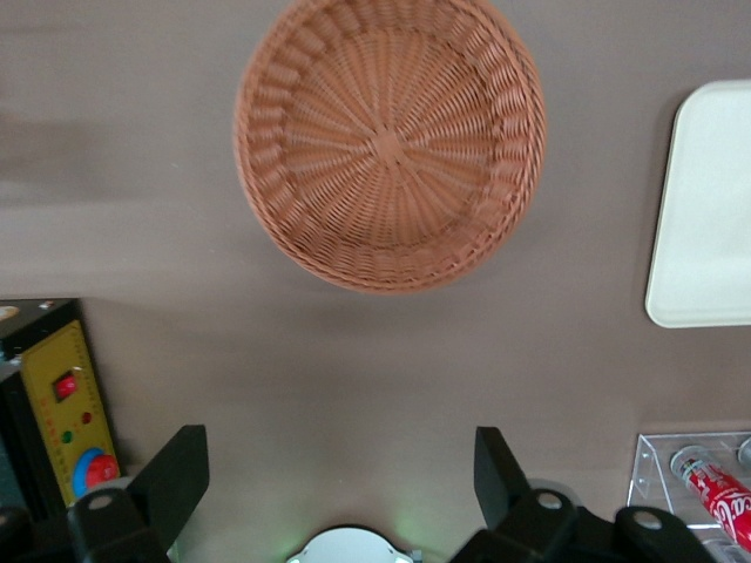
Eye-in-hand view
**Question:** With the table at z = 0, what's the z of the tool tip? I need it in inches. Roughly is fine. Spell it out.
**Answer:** fourteen inches

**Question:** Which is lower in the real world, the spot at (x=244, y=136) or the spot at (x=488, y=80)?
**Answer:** the spot at (x=488, y=80)

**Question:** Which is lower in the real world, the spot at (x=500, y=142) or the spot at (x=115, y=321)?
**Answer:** the spot at (x=115, y=321)

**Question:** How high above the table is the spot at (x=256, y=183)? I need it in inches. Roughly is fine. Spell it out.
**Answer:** two inches

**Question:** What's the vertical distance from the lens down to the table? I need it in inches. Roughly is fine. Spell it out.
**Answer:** twenty inches

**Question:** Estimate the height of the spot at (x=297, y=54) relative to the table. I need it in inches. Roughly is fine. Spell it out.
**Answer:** one inch

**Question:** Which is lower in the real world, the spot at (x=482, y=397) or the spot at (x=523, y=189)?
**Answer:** the spot at (x=482, y=397)

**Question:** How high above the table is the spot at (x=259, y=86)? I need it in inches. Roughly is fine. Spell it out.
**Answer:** two inches

